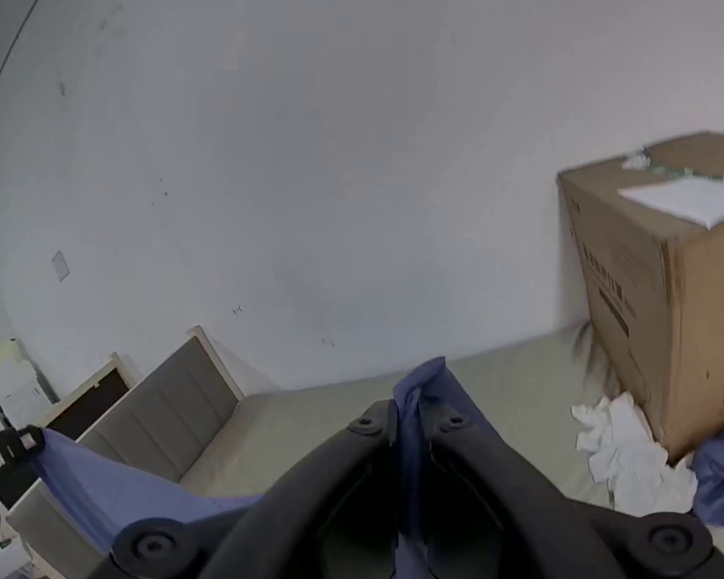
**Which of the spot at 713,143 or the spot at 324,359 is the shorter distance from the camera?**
spot at 713,143

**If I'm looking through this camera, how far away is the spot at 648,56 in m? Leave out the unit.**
0.612

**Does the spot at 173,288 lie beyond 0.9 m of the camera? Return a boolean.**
True

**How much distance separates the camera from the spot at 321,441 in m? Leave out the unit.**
1.068

